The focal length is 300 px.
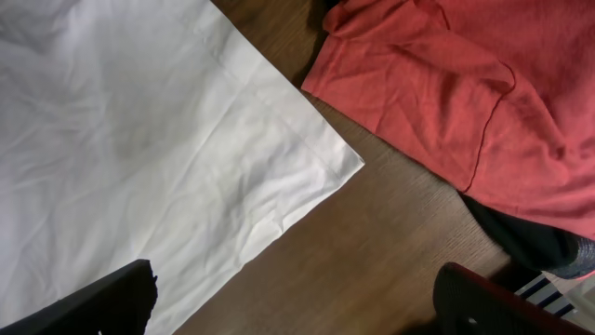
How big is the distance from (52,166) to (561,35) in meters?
0.39

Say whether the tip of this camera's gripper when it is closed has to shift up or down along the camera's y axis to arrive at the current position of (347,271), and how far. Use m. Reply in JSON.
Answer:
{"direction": "down", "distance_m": 0.064}

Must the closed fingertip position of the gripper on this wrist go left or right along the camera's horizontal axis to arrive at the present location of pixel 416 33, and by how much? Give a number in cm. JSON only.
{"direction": "right", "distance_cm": 7.8}

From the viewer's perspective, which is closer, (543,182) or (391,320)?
(543,182)

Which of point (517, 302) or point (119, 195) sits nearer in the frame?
point (517, 302)

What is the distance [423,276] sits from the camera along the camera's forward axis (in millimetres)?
286

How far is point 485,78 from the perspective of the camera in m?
0.20

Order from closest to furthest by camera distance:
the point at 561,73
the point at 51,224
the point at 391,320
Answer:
1. the point at 561,73
2. the point at 51,224
3. the point at 391,320

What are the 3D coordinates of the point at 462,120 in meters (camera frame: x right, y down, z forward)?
(0.125, -0.034, 0.224)

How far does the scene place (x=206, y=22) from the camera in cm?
22.2

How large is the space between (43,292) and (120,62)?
0.773 ft

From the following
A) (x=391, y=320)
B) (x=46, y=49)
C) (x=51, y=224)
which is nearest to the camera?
(x=46, y=49)

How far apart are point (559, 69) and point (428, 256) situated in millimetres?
177

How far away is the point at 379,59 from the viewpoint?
0.21m

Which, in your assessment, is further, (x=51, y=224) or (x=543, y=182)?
(x=51, y=224)

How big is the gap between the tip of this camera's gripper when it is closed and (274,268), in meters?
0.20

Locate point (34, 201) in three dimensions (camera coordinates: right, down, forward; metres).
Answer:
(-0.228, 0.031, 0.262)

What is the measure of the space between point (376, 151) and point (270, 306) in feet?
0.60

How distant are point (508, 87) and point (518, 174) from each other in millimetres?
73

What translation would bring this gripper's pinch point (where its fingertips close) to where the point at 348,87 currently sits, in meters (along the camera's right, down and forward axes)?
(0.040, -0.094, 0.132)

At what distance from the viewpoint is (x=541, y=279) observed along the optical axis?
0.864 feet

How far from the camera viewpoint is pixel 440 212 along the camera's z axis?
0.27m

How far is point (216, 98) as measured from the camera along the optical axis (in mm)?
237

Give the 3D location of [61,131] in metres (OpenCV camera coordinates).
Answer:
(-0.191, -0.029, 0.245)

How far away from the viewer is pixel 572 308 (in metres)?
0.27

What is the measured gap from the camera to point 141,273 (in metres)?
0.09

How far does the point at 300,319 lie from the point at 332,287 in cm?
5.0
